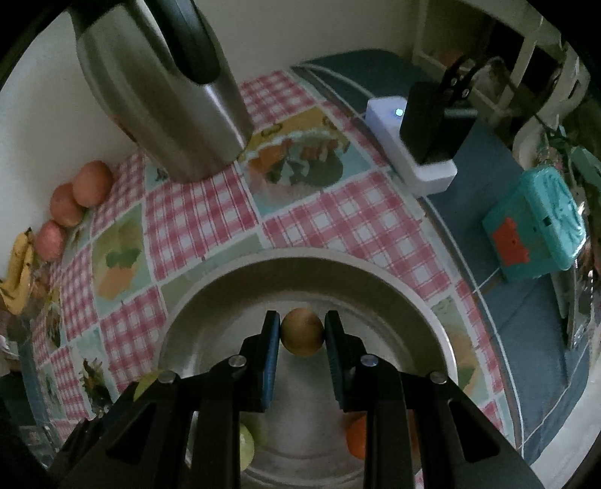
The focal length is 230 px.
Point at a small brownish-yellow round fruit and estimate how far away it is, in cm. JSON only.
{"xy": [301, 335], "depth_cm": 11.2}
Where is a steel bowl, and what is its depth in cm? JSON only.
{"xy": [299, 435], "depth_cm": 14.7}
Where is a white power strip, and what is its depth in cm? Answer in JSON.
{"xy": [385, 113], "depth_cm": 18.5}
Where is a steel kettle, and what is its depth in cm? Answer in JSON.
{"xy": [174, 85], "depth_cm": 12.3}
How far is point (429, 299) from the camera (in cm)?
16.2
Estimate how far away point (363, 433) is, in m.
0.119
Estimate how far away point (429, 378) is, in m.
0.064
